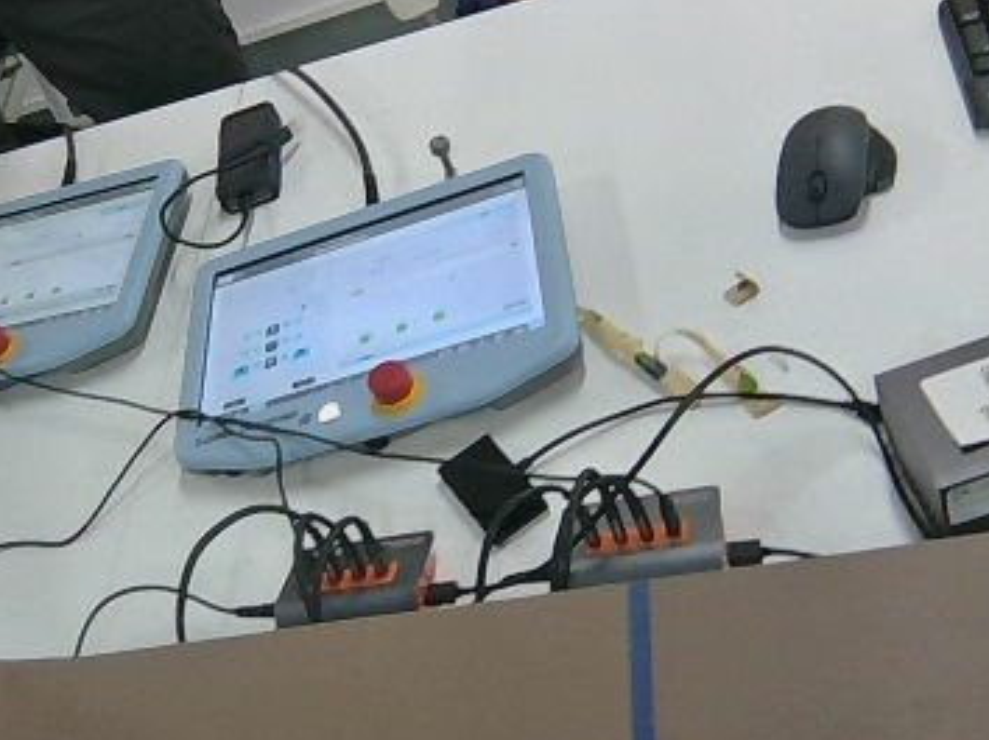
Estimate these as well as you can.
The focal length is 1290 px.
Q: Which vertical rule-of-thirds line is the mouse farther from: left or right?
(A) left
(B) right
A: (A)
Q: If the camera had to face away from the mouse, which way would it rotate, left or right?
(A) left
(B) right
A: (A)
